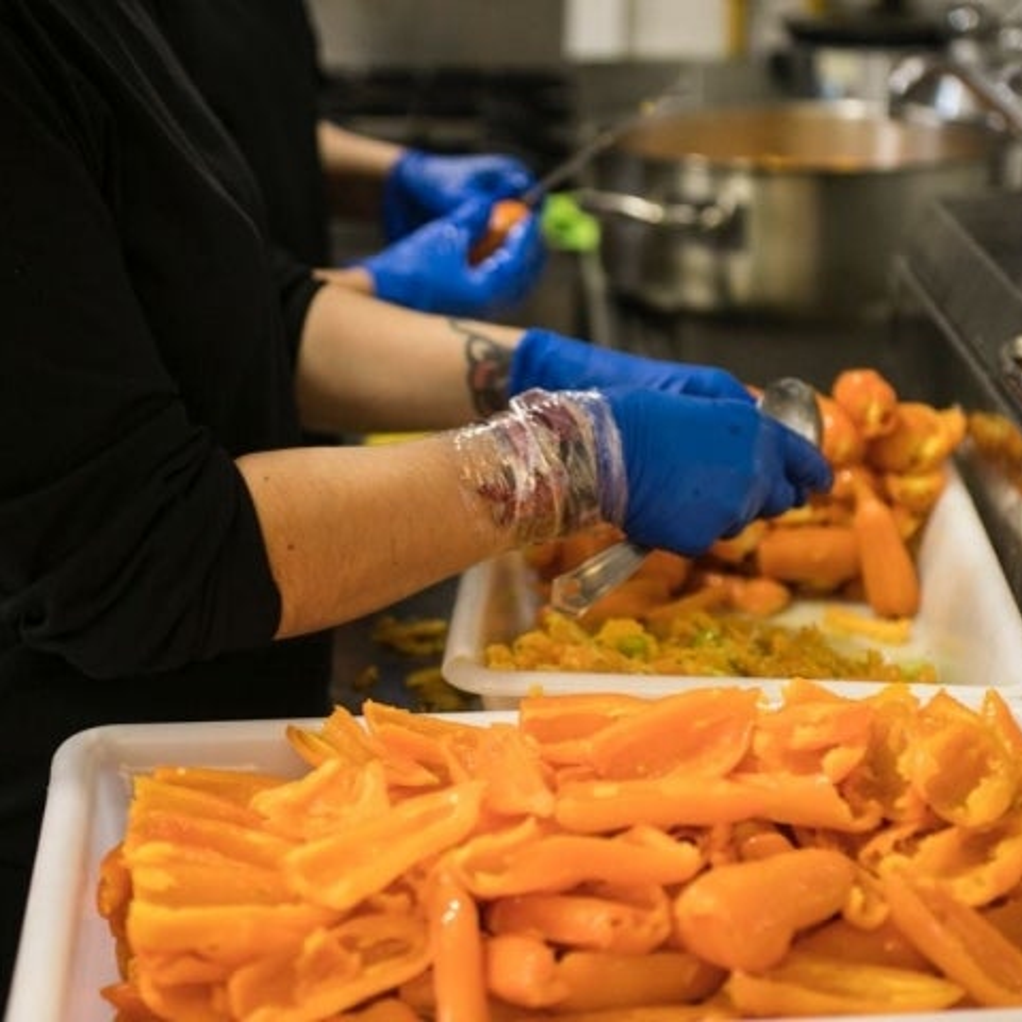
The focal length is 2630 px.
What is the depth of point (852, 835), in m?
1.30
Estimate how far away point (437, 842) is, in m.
1.26
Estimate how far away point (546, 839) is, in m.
1.25
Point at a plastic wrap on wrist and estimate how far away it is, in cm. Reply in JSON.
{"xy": [546, 465], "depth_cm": 148.5}
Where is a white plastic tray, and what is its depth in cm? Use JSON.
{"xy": [937, 631], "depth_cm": 167.0}
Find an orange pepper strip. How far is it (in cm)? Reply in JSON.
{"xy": [703, 803], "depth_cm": 127.8}
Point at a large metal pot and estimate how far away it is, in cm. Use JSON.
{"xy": [776, 203], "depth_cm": 217.2}
